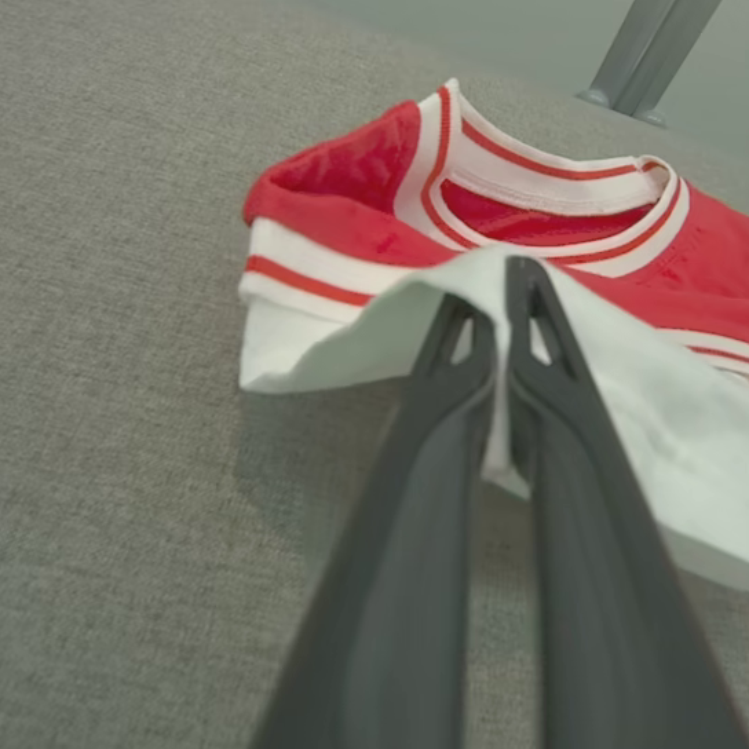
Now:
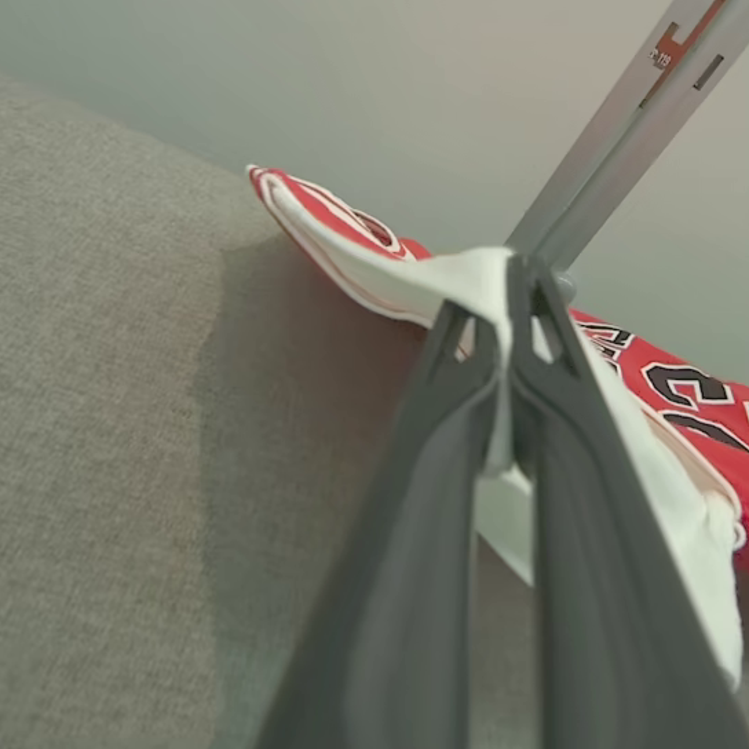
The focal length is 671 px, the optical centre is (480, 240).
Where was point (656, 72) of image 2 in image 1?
out of view
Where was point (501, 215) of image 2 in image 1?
[582, 60]
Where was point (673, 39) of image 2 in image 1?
out of view
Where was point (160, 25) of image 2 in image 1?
out of view
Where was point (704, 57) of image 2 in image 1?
out of view
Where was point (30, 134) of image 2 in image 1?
out of view
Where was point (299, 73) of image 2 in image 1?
out of view
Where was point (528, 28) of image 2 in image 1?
out of view
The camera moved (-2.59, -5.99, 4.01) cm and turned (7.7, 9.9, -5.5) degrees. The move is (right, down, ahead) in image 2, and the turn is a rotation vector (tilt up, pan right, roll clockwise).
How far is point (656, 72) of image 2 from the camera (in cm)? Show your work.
In image 1: out of view, so can't triangulate
Estimated depth ≈ 59.8 cm
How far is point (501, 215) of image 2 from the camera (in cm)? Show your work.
In image 1: (582, 60)
Lens distortion: small
With the camera's turn undone = (582, 60) rotated by (-7.7, -9.9, 5.5) degrees = (476, 160)
Disparity in y = 160 - 215 = -55 px
Pixels from centre = 160 - 240 = -80 px
Depth = (focal length * move down - pixels from centre * move ahead) / disparity = (671 * (-5.99) - (-80) * 4.01) / (-55) = (-4019.29 - (-320.8)) / (-55) = -3698.49 / (-55) = 67.2 cm
